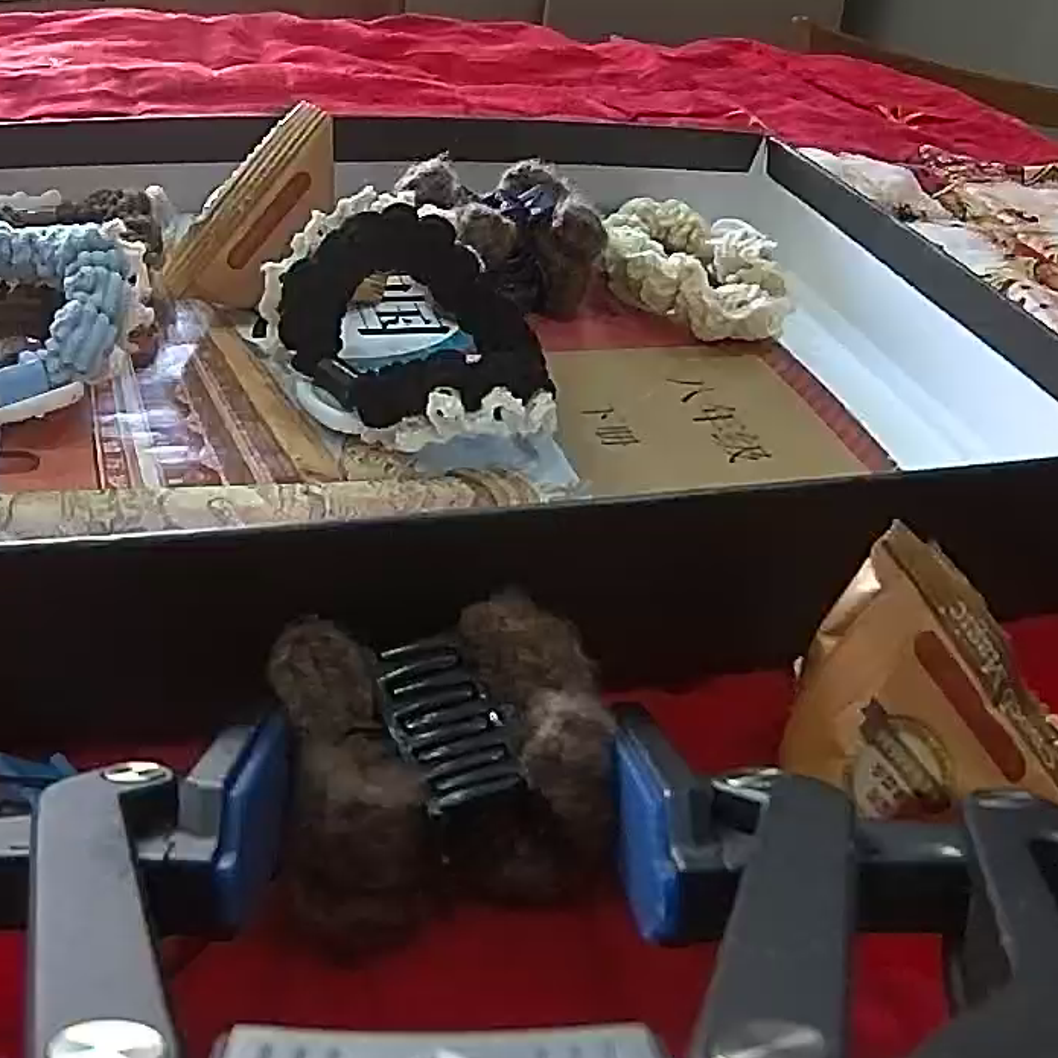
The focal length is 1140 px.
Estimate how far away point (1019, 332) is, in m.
0.274
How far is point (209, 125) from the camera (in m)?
0.340
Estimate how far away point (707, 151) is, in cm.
38.7
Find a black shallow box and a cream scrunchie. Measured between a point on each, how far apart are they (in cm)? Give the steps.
Black shallow box: at (1043, 477), depth ≈ 20.0 cm
Cream scrunchie: at (670, 264), depth ≈ 30.7 cm
Difference across the image ≈ 7.9 cm
Depth difference = 30.7 − 20.0 = 10.7 cm
Straight-line distance = √(difference across the image² + depth difference²) = √(7.9² + 10.7²) = 13.3 cm
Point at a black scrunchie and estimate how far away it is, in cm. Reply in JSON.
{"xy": [417, 242], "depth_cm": 26.5}
